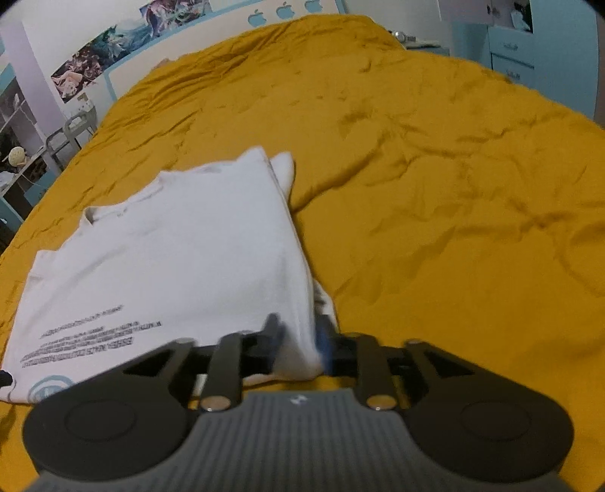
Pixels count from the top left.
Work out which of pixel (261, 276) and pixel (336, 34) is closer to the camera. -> pixel (261, 276)
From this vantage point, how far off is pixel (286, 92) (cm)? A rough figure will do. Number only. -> 62
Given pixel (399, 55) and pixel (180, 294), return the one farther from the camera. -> pixel (399, 55)
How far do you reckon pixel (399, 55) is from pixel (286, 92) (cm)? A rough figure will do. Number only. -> 48
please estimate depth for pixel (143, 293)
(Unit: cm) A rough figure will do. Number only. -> 20
